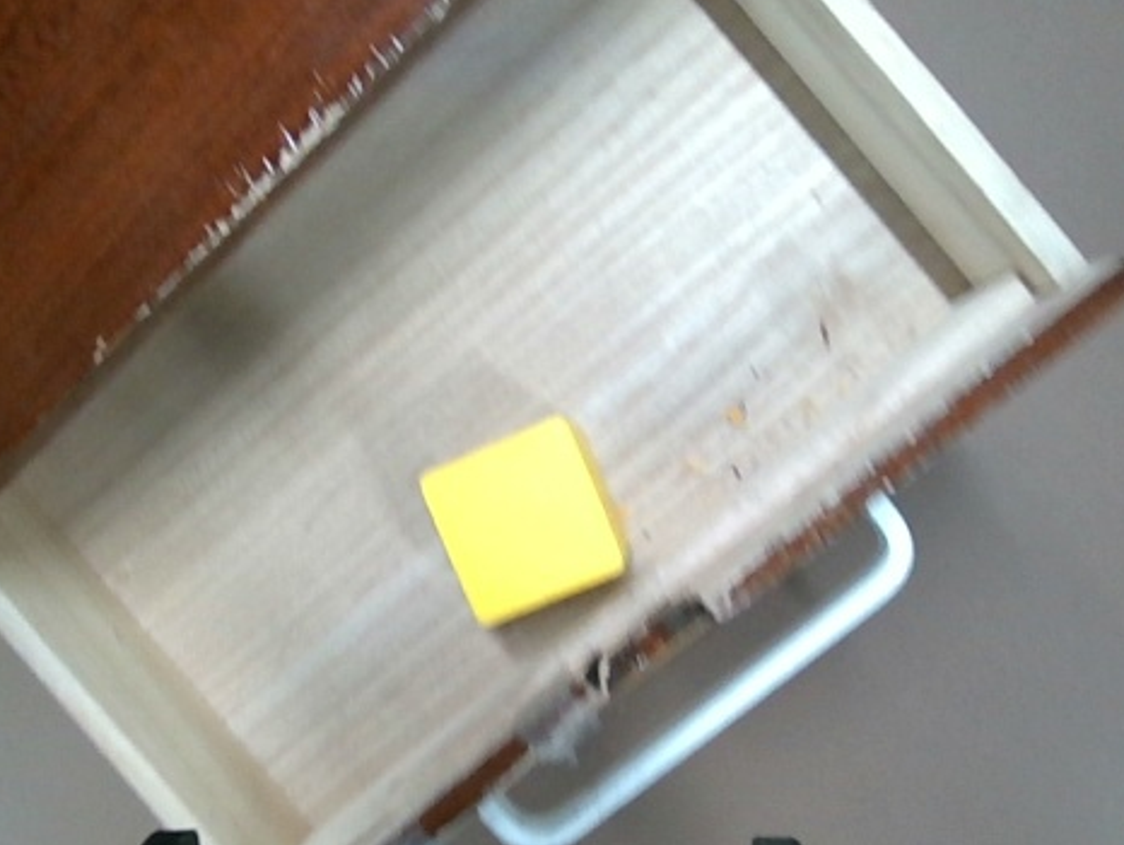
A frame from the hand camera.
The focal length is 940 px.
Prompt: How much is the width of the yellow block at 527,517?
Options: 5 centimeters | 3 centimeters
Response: 5 centimeters

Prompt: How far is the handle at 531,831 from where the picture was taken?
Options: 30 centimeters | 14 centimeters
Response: 30 centimeters

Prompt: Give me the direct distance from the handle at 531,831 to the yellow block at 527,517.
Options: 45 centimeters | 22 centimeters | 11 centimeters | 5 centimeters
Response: 11 centimeters

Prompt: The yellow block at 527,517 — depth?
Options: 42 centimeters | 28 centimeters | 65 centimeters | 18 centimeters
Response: 28 centimeters

